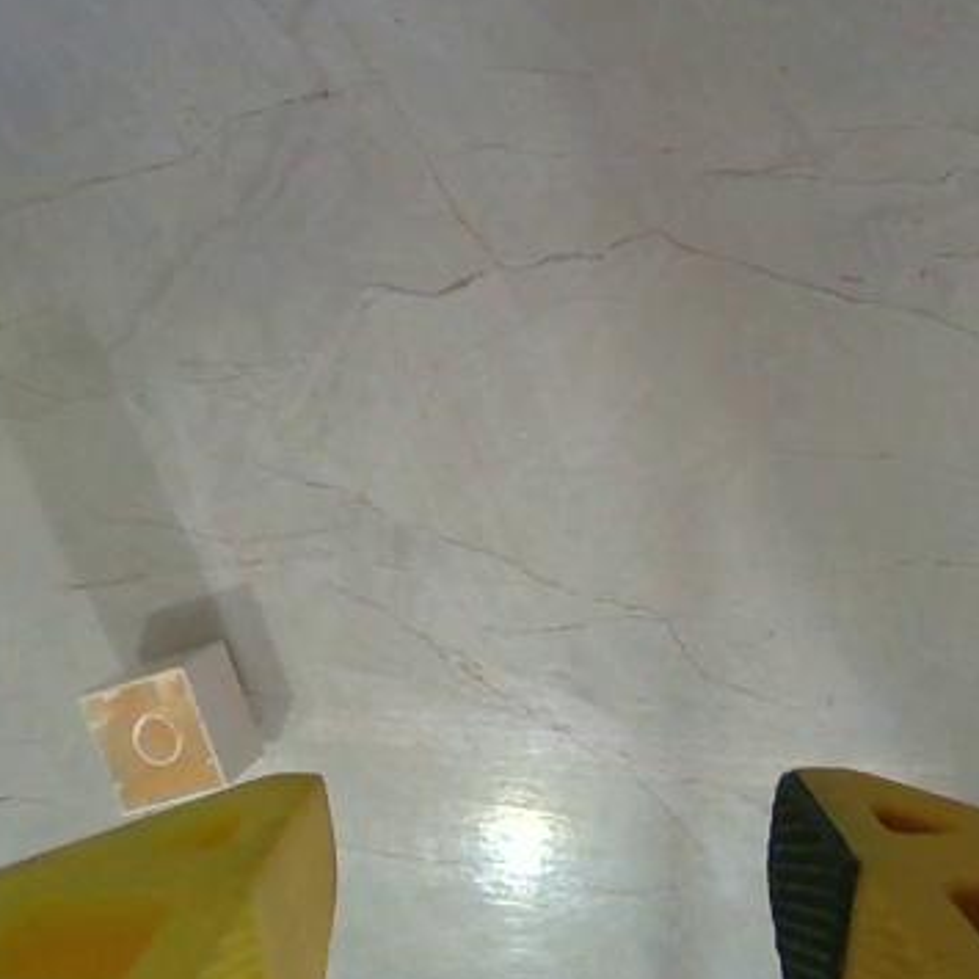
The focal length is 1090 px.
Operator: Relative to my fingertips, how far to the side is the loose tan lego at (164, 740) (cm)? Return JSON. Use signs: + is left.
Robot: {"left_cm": 9.1}
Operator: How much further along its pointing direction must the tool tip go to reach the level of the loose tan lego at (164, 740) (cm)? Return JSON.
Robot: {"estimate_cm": 13.0}
